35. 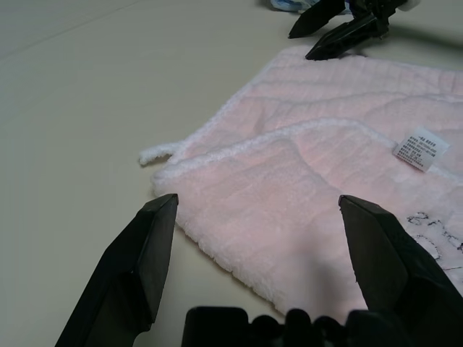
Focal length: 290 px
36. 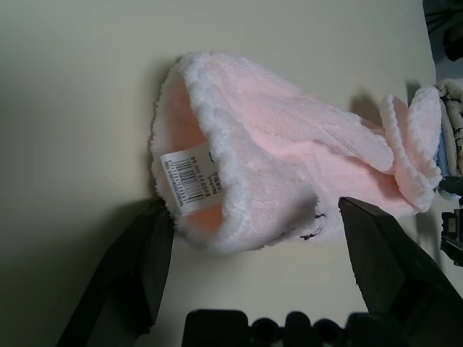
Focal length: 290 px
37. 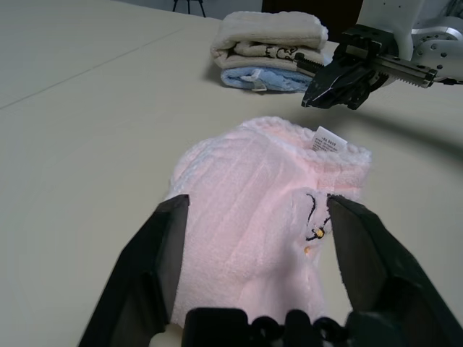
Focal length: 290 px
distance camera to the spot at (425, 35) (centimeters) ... 28.1
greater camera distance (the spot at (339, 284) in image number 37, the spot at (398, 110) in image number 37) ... spot at (398, 110) in image number 37
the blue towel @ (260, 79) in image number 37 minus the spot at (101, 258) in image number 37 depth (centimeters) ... 20.0
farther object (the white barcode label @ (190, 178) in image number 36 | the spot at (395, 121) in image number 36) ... spot at (395, 121) in image number 36
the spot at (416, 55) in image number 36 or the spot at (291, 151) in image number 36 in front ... spot at (291, 151) in image number 36
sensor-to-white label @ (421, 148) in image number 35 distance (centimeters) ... 21.7
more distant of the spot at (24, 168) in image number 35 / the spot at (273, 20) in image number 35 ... spot at (273, 20) in image number 35
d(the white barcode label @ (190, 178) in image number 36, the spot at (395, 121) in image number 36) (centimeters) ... 21.9
